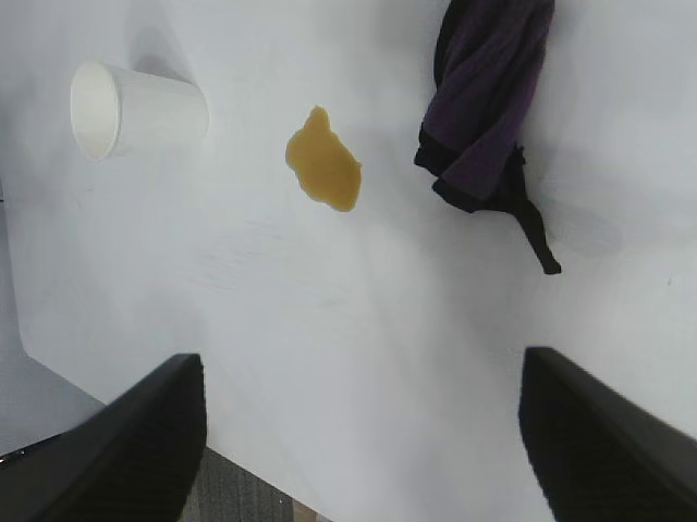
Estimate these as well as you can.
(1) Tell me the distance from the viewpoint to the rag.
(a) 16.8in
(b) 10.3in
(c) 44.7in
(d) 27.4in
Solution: b
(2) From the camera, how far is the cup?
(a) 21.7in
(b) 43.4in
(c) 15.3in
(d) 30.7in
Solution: c
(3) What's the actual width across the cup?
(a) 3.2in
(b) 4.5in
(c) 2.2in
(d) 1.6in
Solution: c
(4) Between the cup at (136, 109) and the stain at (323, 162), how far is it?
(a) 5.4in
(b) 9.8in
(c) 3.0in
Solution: a
